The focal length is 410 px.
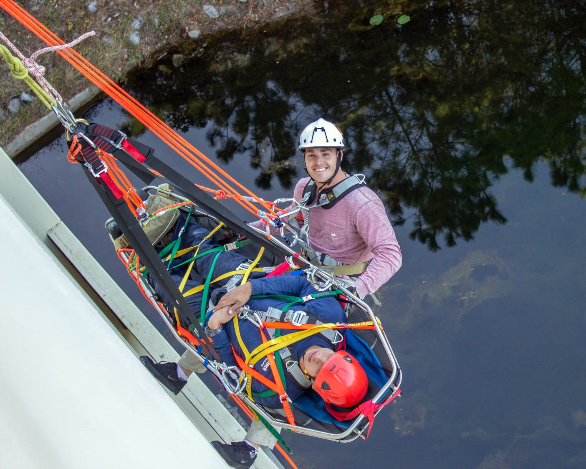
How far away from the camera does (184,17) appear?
457 cm

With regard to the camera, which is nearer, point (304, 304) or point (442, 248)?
point (304, 304)

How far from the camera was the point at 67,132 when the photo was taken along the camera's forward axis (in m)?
1.57

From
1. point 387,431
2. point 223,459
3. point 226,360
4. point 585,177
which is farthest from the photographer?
point 585,177

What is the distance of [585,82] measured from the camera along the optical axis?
387 centimetres

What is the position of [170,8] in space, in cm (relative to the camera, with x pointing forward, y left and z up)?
(455, 136, 251)

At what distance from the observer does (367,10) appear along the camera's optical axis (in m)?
4.52

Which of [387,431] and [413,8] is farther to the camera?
[413,8]

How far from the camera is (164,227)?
2.62 metres

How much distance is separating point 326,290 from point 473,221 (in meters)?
1.88

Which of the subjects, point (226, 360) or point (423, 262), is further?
point (423, 262)

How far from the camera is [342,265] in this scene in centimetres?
254

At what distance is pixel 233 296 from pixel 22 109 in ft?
11.8

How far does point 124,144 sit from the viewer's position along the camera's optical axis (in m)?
1.65

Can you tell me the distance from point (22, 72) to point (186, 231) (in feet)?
4.60

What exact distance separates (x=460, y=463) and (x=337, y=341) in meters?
1.55

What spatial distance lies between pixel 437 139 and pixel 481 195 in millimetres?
684

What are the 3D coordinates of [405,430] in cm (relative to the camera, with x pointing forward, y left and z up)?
(296, -81, -142)

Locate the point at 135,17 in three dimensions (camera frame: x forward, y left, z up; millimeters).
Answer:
(4508, 1740, 2391)

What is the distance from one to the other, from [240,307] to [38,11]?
177 inches

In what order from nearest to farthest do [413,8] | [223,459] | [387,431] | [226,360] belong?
1. [223,459]
2. [226,360]
3. [387,431]
4. [413,8]

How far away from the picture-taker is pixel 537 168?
3.64 metres

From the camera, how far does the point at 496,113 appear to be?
3861mm
